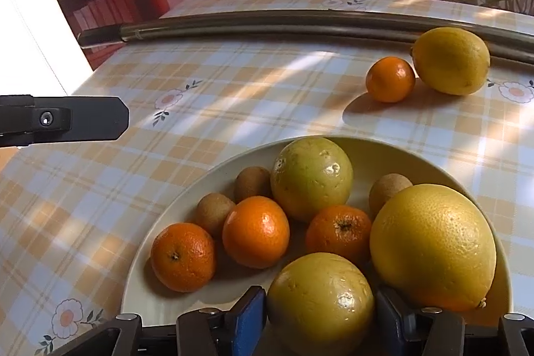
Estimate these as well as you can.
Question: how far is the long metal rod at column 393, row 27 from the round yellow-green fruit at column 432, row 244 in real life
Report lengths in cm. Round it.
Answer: ~26 centimetres

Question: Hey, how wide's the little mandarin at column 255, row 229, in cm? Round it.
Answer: It measures about 4 centimetres.

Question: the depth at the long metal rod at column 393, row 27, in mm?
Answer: About 332 millimetres.

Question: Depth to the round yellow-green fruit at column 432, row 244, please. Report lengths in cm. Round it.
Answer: It's 15 centimetres away.

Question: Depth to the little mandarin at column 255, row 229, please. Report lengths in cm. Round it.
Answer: Maybe 19 centimetres.

